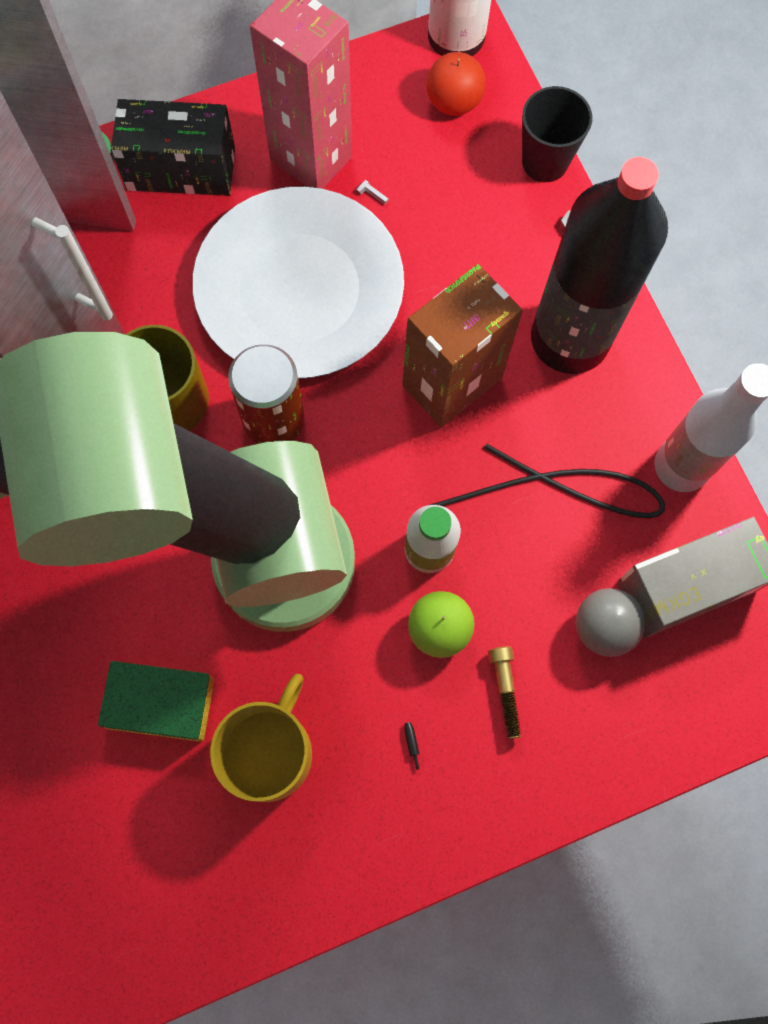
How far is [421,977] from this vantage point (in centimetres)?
158.6

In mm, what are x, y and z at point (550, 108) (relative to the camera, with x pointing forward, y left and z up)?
(1182, -184, 445)

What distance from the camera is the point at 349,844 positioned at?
102.3cm

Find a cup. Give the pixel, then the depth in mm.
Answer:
(553,126), 1206 mm

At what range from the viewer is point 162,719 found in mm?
1017

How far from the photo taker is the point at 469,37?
48.40 inches

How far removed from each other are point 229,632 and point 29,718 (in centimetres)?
21.1

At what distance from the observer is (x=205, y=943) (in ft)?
3.274

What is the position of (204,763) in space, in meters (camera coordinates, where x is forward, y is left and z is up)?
(1.042, 0.175, -0.245)

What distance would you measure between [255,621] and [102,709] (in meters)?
0.166

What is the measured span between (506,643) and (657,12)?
1518 mm

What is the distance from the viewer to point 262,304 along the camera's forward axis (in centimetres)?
117.0

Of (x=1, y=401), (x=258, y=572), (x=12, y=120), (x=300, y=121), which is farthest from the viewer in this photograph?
(x=300, y=121)

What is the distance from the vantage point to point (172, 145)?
1.137 metres

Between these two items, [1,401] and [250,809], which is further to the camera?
[250,809]

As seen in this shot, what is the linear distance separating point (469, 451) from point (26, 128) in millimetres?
540

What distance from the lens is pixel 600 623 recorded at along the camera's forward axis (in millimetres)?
1021

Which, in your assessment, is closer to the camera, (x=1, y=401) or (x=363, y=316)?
(x=1, y=401)

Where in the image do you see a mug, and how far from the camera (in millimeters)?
[263,749], 1042 millimeters
